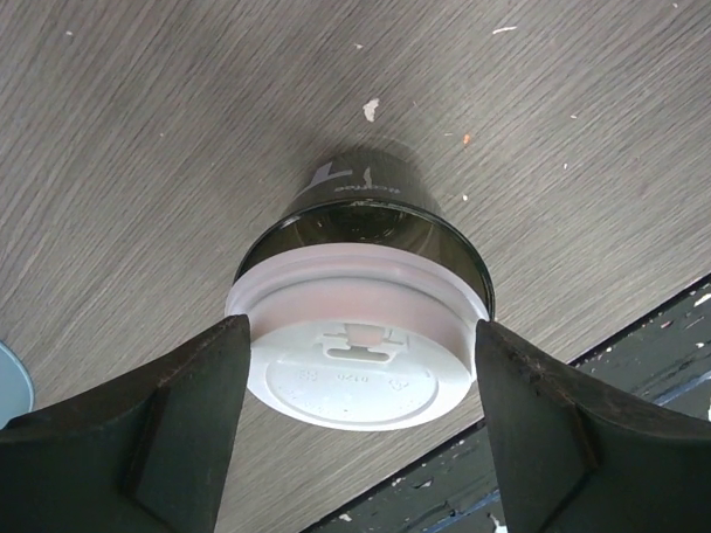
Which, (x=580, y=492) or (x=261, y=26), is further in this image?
(x=261, y=26)

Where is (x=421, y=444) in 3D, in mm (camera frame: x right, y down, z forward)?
(45, 120, 340)

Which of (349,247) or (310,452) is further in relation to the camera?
(310,452)

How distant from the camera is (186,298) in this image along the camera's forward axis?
28.2 centimetres

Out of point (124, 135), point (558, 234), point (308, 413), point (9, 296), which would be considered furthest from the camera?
point (9, 296)

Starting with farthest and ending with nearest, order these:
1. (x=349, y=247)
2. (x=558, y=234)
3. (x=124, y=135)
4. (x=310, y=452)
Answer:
(x=310, y=452), (x=558, y=234), (x=124, y=135), (x=349, y=247)

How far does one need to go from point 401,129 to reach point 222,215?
0.324 feet

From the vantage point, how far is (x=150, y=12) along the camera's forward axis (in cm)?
20.9

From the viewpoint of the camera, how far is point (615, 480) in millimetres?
65

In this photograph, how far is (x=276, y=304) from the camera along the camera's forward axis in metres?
0.143

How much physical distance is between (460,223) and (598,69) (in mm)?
92

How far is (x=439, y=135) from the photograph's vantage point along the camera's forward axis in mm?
232

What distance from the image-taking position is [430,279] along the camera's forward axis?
0.459ft

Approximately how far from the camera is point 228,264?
27.0cm

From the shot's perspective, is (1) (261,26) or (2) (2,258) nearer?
(1) (261,26)

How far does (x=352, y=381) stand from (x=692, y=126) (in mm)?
199

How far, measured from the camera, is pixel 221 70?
220mm

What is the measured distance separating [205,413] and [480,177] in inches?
7.03

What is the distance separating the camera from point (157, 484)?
0.085 m

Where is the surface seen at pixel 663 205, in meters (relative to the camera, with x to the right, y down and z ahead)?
(0.155, -0.031, 0.248)

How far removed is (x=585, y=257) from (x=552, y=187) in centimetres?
4.7

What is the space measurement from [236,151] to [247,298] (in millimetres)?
113

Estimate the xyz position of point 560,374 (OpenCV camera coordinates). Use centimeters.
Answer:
(3.9, 2.1, 9.5)
